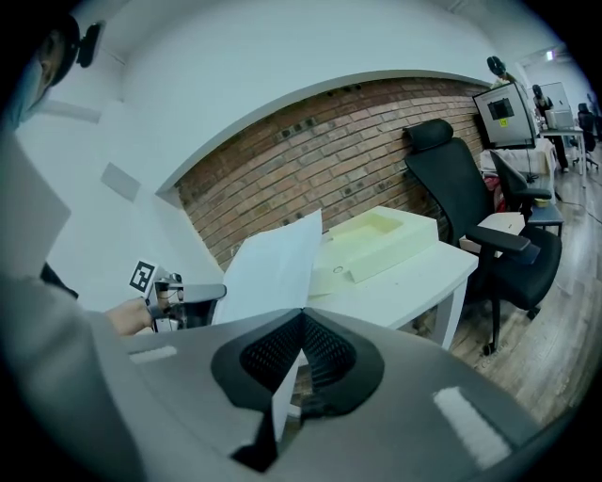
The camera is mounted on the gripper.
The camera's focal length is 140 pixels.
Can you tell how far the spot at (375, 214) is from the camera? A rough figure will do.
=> 49 centimeters.
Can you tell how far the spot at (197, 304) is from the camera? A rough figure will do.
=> 22 centimeters.
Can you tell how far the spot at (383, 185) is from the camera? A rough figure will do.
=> 70 centimeters.
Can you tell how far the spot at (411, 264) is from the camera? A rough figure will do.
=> 27 centimeters.
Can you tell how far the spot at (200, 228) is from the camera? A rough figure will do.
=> 75 centimeters.
